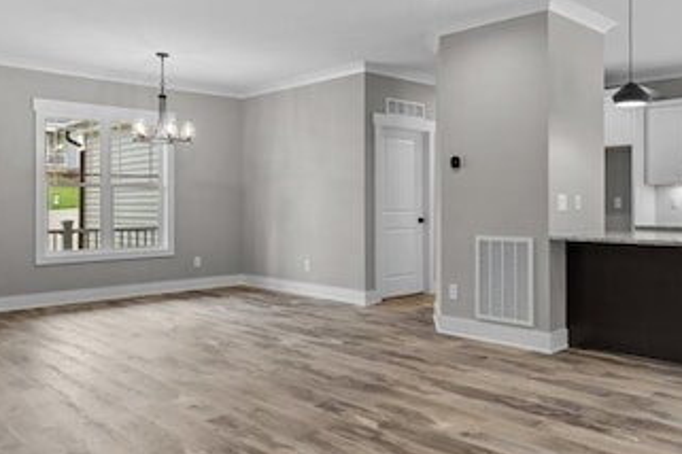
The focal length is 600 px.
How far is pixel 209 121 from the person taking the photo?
878cm

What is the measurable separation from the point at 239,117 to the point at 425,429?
263 inches

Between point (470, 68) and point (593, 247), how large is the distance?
6.21 feet

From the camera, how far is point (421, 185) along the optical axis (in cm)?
791

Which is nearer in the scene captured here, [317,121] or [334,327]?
[334,327]

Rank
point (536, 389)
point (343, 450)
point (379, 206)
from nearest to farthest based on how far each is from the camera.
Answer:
point (343, 450) → point (536, 389) → point (379, 206)

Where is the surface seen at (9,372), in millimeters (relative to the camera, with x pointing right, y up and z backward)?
(-2296, -1016, -4774)

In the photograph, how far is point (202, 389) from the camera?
13.6 ft

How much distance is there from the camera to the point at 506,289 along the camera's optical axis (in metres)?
4.99

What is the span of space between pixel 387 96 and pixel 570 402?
15.5 ft

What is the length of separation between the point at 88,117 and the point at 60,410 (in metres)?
4.86

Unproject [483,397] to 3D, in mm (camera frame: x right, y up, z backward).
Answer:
(894, -1050, -3689)

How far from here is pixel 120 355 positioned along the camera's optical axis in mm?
5130

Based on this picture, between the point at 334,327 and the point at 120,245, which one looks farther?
the point at 120,245

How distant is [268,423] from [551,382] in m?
1.84

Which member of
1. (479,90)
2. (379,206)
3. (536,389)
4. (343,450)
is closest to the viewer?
(343,450)

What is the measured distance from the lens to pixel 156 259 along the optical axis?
8392mm

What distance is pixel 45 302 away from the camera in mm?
7628

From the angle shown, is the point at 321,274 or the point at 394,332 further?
the point at 321,274

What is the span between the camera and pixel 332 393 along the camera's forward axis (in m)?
3.93

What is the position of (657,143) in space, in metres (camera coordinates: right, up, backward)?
(3.80, 1.01, -6.71)

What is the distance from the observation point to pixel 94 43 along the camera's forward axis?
6531 millimetres

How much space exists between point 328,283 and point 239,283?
1.88 meters
